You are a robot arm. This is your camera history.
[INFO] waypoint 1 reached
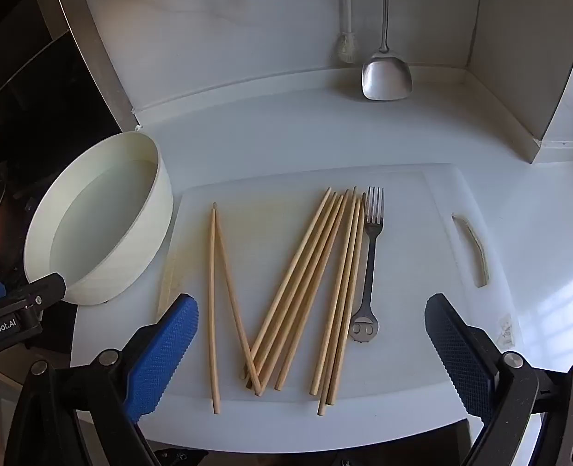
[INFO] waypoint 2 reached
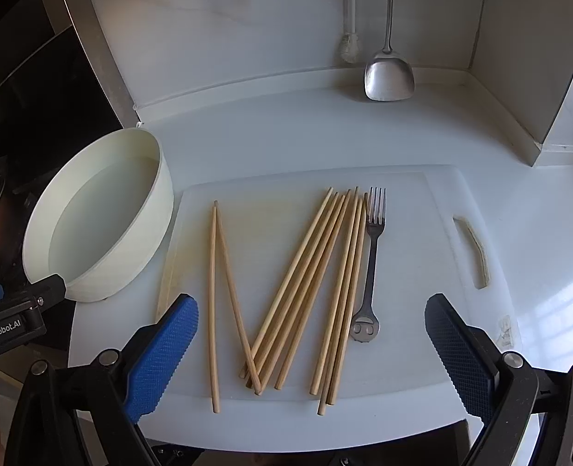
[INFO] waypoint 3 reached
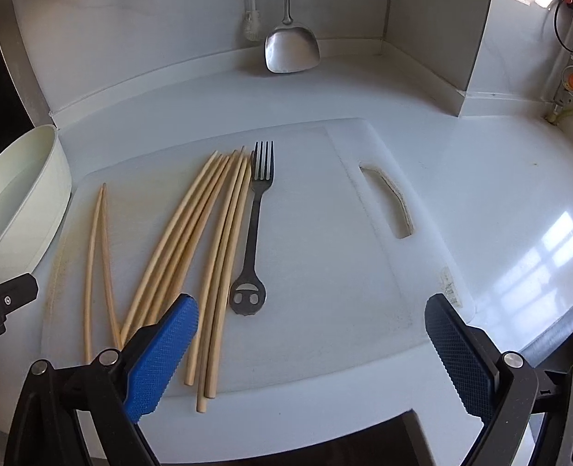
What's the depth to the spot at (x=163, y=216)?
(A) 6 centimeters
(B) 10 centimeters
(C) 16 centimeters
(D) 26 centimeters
(D) 26 centimeters
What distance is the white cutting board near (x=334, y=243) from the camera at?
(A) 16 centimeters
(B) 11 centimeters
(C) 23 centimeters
(C) 23 centimeters
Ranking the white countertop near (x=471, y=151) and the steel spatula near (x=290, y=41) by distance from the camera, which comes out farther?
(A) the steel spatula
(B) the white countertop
(A) the steel spatula
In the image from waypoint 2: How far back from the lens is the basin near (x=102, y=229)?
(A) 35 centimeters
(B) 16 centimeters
(A) 35 centimeters
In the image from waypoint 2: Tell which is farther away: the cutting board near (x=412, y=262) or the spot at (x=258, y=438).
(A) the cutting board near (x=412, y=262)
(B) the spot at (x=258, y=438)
(A) the cutting board near (x=412, y=262)
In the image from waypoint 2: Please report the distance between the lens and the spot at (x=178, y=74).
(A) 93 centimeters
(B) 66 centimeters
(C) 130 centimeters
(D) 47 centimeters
(D) 47 centimeters
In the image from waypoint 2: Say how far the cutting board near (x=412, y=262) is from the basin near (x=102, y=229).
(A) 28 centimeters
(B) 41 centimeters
(B) 41 centimeters
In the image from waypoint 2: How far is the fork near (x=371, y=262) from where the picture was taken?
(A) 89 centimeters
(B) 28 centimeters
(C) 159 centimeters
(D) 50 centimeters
(B) 28 centimeters
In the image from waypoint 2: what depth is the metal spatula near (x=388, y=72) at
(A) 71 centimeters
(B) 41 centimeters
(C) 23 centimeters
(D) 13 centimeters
(B) 41 centimeters
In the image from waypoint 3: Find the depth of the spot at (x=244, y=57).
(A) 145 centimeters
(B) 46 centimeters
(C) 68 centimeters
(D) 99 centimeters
(B) 46 centimeters
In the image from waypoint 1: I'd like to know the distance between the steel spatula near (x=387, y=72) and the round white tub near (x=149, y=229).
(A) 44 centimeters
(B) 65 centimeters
(A) 44 centimeters
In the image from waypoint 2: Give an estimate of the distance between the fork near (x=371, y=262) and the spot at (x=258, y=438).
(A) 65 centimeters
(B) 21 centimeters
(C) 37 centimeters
(B) 21 centimeters
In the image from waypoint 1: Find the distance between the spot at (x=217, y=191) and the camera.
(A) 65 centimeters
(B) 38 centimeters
(B) 38 centimeters
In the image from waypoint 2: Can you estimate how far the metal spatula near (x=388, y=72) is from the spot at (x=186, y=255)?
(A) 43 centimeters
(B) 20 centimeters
(A) 43 centimeters
